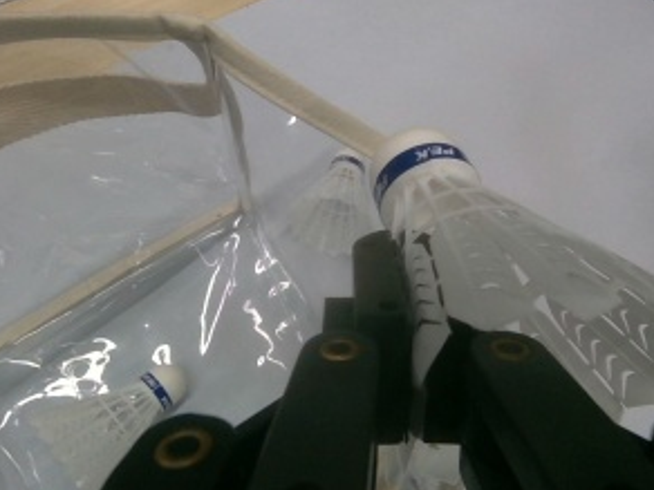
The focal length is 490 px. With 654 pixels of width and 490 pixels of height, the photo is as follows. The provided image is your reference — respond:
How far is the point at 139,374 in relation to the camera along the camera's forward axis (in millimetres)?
323

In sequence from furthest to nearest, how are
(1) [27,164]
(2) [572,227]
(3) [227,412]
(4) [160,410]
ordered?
(2) [572,227] > (1) [27,164] > (3) [227,412] > (4) [160,410]

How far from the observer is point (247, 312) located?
34.3 cm

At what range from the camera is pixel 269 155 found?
380 mm

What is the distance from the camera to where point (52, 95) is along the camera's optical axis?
0.20 meters

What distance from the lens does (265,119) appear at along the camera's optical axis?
388mm

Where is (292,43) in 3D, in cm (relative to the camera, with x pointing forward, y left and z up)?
(41.1, 2.9, 17.1)

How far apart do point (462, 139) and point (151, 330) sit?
11.43 inches

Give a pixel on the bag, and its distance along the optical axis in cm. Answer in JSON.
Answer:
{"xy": [43, 242], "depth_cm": 33.5}

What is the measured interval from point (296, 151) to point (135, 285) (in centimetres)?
15.5

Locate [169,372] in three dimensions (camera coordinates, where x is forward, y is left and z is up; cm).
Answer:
(31.1, 9.9, -8.0)

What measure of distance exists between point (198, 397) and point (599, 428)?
0.993 feet

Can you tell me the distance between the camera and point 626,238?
0.42 m

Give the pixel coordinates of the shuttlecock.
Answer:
[500, 265]

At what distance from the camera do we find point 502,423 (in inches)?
2.44

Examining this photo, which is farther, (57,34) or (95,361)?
(95,361)

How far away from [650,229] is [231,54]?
1.373 ft

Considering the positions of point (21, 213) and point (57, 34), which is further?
point (21, 213)

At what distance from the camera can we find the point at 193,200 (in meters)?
0.36
